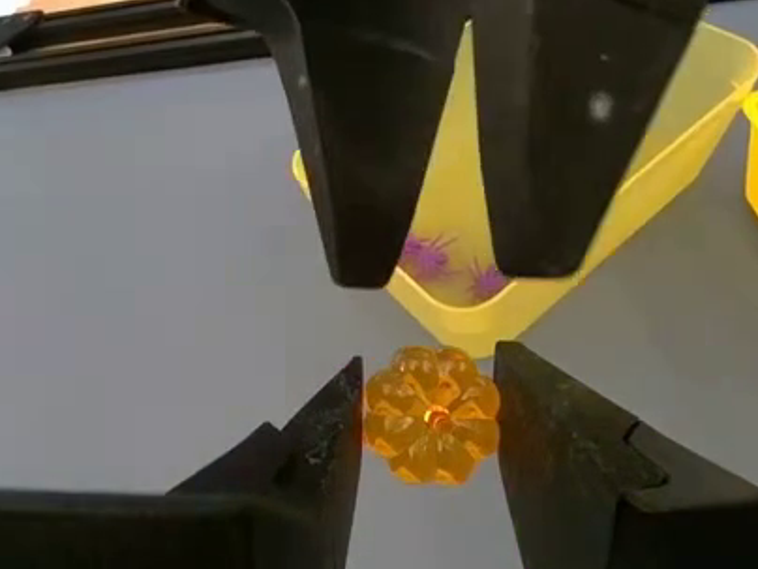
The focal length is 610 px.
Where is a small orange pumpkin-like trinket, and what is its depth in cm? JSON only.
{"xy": [430, 425], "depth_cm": 9.7}
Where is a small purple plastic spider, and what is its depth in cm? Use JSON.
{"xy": [423, 260], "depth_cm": 31.4}
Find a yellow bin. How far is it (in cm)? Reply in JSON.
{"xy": [717, 72], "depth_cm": 27.6}
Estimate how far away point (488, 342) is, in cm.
26.5
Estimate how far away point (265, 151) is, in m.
0.393
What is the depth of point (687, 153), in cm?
26.4
